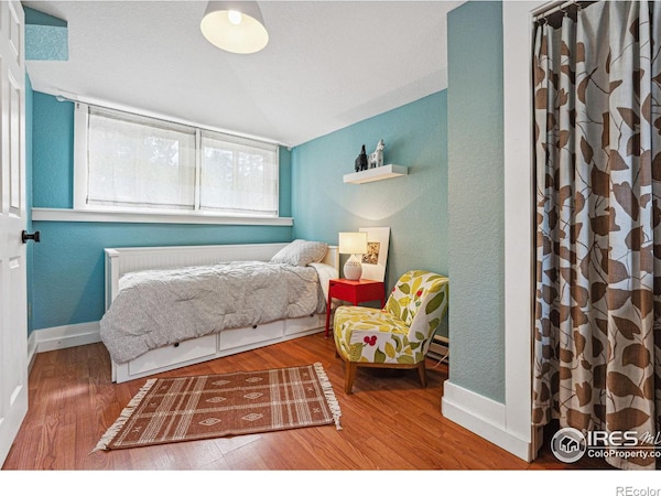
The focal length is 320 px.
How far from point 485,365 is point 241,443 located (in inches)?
51.3

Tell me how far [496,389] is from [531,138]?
1.23 metres

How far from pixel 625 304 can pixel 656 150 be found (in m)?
0.59

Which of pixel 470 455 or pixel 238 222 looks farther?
pixel 238 222

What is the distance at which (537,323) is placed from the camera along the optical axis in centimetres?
142

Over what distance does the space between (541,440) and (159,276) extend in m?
2.76

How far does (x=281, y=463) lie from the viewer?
1.46m

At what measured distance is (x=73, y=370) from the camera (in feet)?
8.05

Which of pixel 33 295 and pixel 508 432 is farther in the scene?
pixel 33 295

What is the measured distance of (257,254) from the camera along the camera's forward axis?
13.7 feet

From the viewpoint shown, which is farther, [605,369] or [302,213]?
[302,213]

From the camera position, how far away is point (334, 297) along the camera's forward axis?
10.3 feet

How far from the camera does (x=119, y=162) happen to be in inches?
130

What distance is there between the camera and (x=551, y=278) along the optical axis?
4.80 feet

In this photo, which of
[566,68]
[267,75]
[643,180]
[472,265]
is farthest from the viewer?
[267,75]

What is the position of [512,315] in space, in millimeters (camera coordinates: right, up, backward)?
(869, -323, -1517)

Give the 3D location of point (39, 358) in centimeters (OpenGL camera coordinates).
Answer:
(-244, -93, -270)

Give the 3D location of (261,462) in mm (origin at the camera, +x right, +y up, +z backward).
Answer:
(-314, -978, -1463)

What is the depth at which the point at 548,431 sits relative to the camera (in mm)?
1573

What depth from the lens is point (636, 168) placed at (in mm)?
1220

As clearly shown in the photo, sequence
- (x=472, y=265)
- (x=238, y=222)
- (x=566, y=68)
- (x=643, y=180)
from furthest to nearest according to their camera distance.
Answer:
(x=238, y=222) → (x=472, y=265) → (x=566, y=68) → (x=643, y=180)

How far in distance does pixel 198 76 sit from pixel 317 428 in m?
2.67

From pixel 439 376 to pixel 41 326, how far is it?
3451 millimetres
